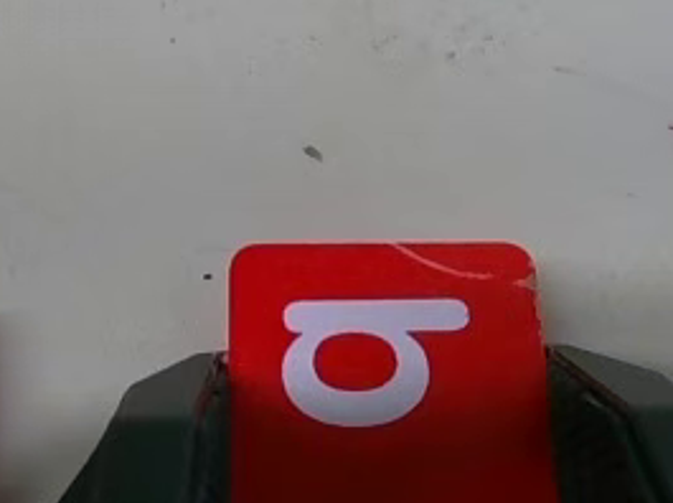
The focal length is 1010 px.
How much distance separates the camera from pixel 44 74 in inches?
4.74

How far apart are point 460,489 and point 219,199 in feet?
0.148

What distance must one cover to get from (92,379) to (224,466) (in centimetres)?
2.6

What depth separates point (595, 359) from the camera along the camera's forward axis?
0.097 metres

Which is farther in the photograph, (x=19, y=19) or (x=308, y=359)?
(x=19, y=19)

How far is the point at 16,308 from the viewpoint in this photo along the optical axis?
0.356ft

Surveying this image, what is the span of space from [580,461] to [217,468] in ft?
0.102

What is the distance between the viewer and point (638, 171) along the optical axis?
12.3cm

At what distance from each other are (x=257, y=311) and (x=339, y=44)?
44mm

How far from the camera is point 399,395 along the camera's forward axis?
3.73 inches

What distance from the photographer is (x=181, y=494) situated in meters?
0.070

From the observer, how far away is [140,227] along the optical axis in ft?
0.375

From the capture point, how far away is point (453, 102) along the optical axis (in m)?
0.125

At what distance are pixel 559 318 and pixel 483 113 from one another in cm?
2.7

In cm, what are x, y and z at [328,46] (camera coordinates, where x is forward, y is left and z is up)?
(12.6, 0.1, 2.5)

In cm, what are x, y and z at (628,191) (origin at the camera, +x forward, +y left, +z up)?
(12.2, -3.5, 0.7)

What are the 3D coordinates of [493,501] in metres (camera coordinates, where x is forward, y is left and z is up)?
(0.091, -0.014, -0.023)

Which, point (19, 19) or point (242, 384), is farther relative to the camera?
point (19, 19)

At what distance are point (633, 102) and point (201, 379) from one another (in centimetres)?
6.8

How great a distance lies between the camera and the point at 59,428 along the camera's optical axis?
104mm
